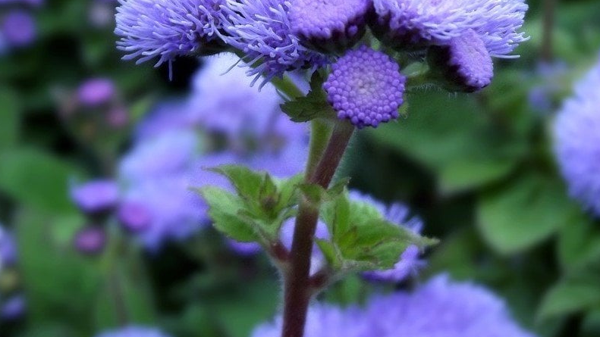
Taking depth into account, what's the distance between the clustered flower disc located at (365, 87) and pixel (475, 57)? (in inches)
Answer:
0.4 in
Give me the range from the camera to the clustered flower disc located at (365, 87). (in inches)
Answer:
4.5 in
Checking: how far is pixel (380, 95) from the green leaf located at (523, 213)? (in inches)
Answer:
3.8 in
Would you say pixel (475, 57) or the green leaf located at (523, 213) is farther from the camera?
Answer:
The green leaf located at (523, 213)
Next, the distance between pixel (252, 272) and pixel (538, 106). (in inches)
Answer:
1.7 in
